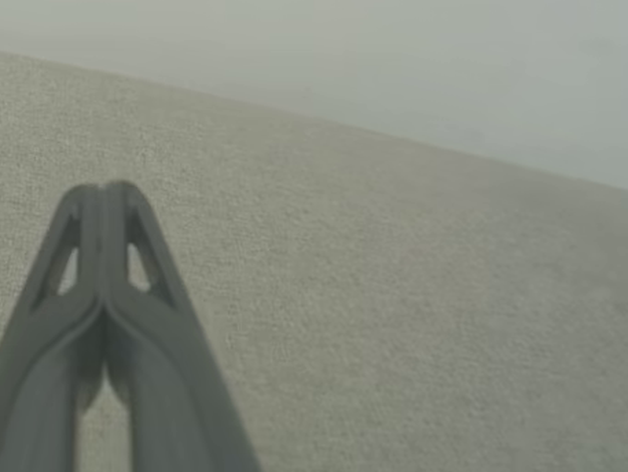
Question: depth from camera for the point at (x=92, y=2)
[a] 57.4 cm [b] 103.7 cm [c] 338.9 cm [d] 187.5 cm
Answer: a

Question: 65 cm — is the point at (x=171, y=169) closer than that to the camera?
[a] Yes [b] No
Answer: a

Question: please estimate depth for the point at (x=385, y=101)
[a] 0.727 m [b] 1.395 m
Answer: a

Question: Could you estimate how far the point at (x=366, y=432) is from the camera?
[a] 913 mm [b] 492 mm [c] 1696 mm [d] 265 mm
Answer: d

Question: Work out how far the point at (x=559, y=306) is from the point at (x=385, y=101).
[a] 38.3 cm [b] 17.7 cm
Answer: a

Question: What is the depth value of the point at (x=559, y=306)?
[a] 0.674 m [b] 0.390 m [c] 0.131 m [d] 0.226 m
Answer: b

